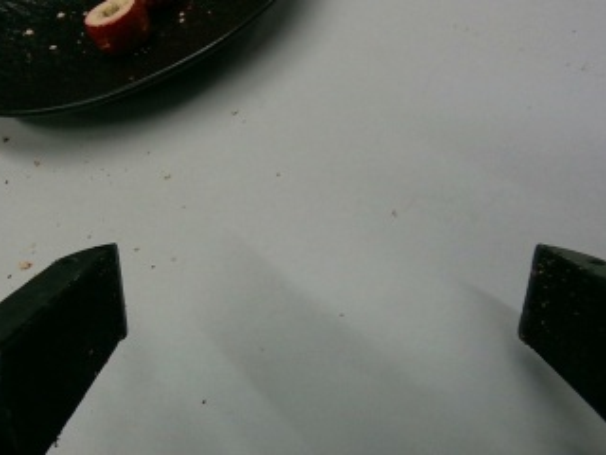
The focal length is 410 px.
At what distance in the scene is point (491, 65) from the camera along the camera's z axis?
0.159 meters

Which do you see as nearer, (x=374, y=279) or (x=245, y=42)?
(x=374, y=279)

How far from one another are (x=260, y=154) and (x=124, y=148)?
0.207ft

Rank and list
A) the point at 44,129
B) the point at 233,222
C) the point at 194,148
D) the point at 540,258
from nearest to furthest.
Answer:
1. the point at 540,258
2. the point at 233,222
3. the point at 194,148
4. the point at 44,129

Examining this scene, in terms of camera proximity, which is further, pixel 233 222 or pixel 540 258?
pixel 233 222

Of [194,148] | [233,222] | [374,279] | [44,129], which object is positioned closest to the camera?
[374,279]

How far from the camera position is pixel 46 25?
0.749 feet

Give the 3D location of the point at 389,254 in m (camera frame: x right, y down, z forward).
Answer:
(0.025, 0.008, 0.124)

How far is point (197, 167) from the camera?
0.520ft

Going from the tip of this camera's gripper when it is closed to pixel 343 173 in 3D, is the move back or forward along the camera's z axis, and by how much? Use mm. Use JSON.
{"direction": "forward", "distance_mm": 31}

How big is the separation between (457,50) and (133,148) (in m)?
0.139

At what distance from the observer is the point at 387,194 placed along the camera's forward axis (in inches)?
5.34

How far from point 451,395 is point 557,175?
0.075 m

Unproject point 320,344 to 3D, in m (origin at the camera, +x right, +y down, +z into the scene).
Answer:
(0.005, 0.032, 0.113)

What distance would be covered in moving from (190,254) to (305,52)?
0.108 meters

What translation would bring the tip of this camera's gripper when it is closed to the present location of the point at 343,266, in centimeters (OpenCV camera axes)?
(0.9, 0.5, 1.2)

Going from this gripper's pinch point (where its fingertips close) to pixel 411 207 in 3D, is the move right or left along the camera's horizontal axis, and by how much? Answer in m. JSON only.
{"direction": "right", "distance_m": 0.031}

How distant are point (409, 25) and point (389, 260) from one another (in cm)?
11.6

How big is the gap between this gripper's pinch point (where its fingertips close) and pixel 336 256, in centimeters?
1.6

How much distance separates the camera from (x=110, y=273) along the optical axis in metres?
0.081

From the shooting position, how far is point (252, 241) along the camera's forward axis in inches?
5.32

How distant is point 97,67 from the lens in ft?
0.624

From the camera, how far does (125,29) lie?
0.184 m

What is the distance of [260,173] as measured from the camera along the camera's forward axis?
15.1cm

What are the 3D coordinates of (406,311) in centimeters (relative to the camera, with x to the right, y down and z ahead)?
(2.8, 2.3, 11.4)

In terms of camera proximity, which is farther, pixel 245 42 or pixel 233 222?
pixel 245 42
